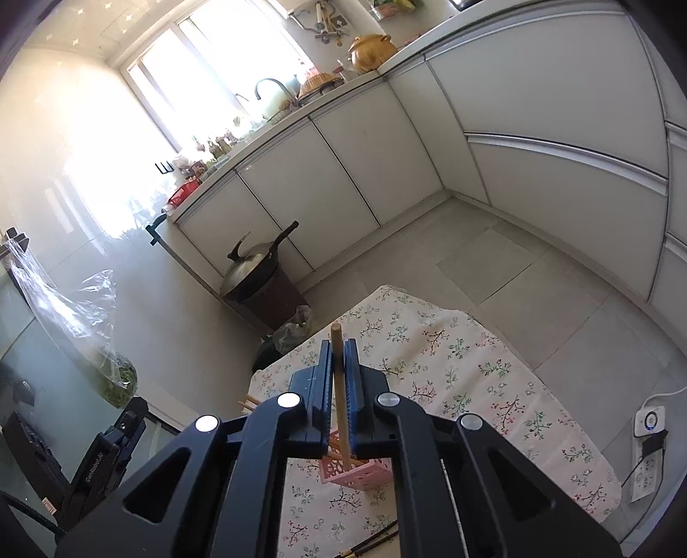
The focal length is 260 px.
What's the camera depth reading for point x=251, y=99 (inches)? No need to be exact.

Around 49 inches

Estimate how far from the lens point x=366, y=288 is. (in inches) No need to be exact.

Around 46 inches

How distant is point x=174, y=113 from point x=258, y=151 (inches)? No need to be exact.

Around 42 inches

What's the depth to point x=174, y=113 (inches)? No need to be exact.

Around 52 inches

